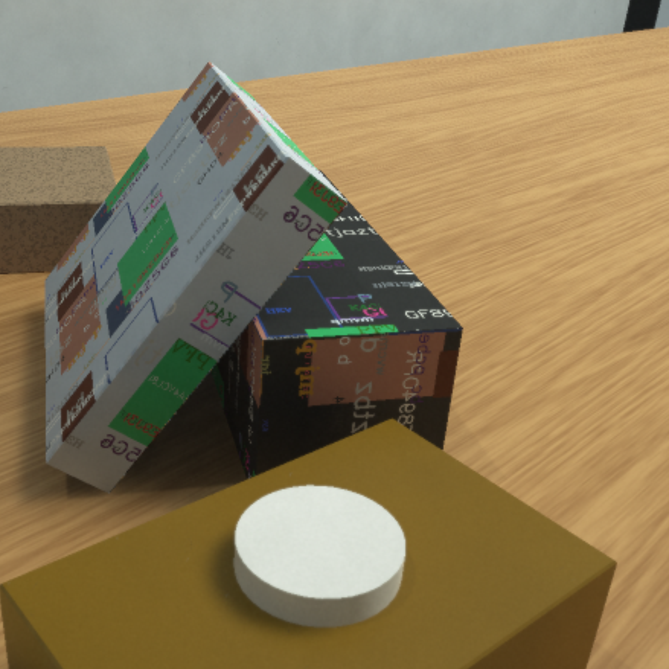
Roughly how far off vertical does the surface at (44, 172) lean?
90 deg
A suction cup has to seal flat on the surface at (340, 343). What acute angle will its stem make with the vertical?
88 deg
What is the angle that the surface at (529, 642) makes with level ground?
90 deg
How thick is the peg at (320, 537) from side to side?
30 millimeters
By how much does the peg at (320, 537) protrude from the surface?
6 millimeters
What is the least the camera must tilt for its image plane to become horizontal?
63 deg
